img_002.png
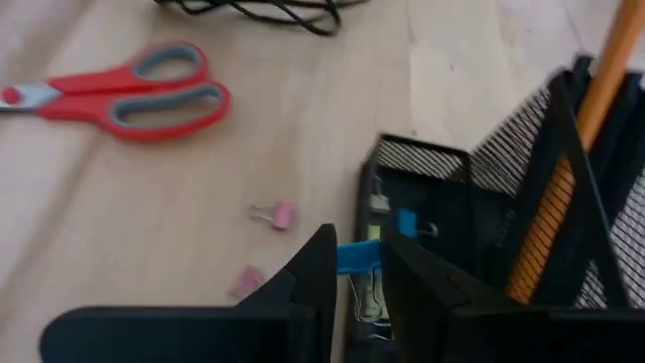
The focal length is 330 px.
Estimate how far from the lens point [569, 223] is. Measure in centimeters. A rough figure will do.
11 centimeters.
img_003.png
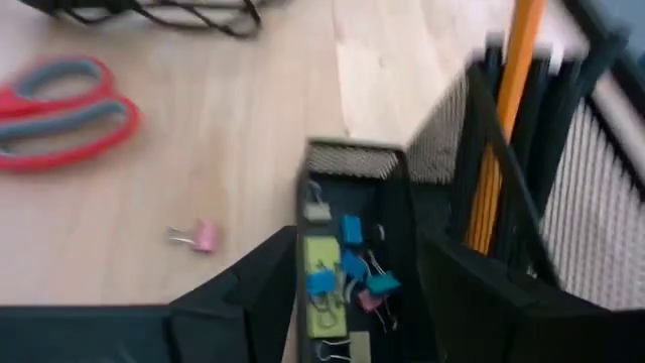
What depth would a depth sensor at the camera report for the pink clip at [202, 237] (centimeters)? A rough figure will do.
16 centimeters.
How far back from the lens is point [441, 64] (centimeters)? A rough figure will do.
29 centimeters.
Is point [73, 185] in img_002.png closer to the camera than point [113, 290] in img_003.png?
No.
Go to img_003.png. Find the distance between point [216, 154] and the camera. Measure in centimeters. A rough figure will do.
19 centimeters.
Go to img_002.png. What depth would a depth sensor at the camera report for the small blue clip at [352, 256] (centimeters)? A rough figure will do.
10 centimeters.
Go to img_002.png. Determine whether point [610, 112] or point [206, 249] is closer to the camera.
Point [610, 112].
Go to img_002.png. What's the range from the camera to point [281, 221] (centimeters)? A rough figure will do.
18 centimeters.
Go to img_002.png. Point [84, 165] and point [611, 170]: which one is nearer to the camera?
Point [611, 170].
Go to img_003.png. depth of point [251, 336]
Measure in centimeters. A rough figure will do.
6 centimeters.
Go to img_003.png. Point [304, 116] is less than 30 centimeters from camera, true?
Yes.
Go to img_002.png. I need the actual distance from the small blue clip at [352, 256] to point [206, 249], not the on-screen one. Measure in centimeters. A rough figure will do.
10 centimeters.
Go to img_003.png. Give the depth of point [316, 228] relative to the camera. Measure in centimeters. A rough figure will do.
18 centimeters.
